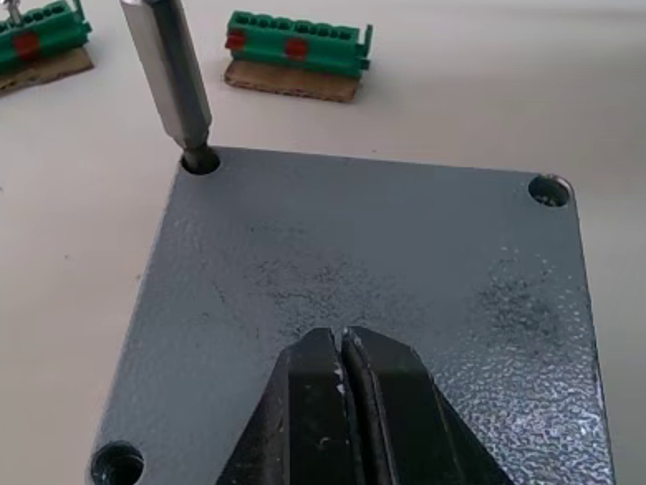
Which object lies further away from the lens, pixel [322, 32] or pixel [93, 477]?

pixel [322, 32]

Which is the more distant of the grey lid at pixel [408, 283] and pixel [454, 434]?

the grey lid at pixel [408, 283]

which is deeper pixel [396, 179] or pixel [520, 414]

pixel [396, 179]

